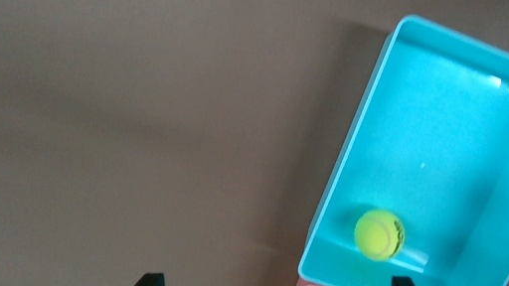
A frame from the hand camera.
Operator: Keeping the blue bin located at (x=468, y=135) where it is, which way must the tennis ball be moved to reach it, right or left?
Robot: right
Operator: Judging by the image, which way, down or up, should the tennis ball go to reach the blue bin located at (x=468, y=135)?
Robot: up
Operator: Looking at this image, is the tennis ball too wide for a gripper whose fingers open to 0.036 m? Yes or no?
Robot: yes
